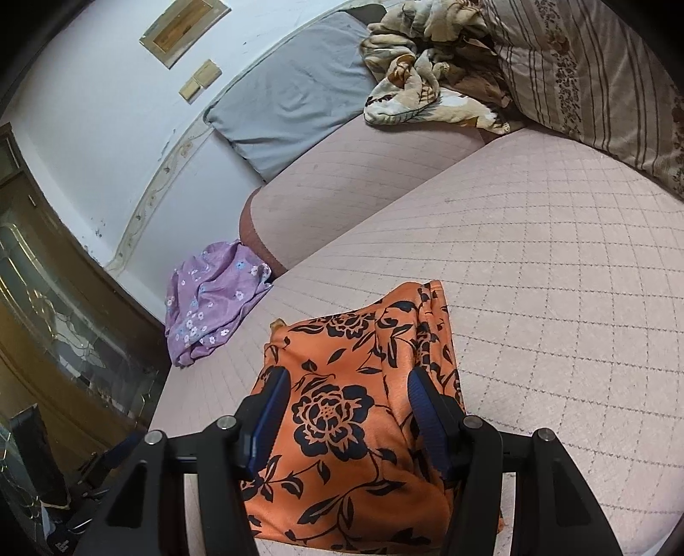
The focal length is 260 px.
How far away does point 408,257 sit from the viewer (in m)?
0.373

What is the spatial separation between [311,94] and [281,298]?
57.3 cm

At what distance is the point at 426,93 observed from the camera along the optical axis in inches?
17.24

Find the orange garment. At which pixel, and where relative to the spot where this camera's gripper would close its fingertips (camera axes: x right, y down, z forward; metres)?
[342, 470], offset (-0.004, 0.082, 0.026)

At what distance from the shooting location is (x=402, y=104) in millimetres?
455

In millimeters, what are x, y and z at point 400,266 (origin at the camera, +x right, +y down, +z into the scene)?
(77, -50, 372)

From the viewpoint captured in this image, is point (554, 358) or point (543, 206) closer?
point (554, 358)

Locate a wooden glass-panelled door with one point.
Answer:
[51,321]

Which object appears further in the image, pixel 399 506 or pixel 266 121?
pixel 266 121

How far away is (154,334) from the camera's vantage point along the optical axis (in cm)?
112.2

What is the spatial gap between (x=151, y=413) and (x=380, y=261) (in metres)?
1.248

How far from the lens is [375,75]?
49.5cm

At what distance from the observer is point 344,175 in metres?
0.569

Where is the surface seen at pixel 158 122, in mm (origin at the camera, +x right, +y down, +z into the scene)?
(-732, -690, 641)

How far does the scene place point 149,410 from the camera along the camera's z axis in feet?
2.965

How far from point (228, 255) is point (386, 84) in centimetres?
61.6

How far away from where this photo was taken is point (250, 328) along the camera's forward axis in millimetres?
570

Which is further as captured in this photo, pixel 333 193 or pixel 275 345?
pixel 333 193

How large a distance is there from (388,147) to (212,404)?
667 millimetres
